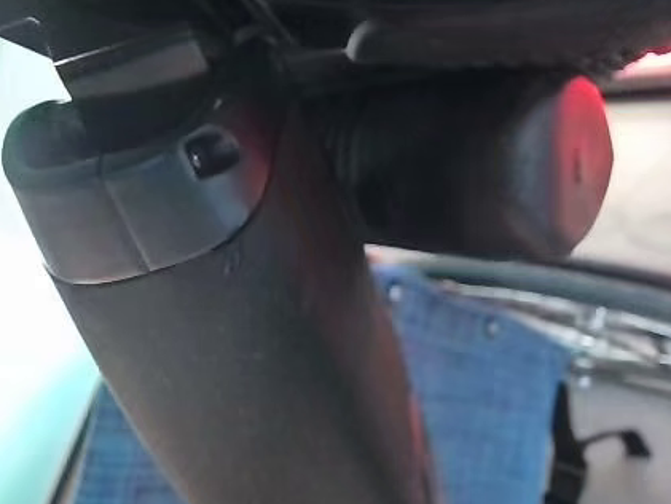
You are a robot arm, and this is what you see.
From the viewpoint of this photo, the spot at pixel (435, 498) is 93 mm away.
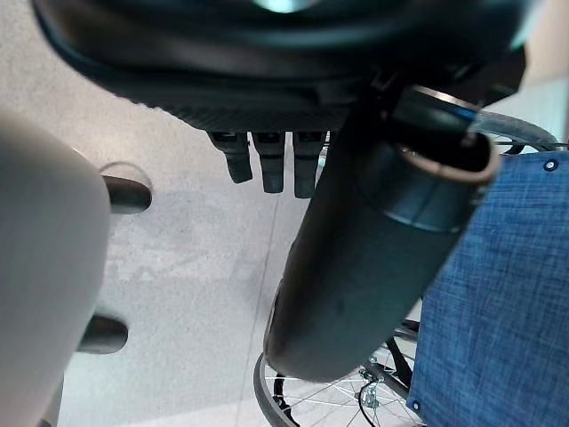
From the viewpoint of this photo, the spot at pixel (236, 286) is 658 mm away.
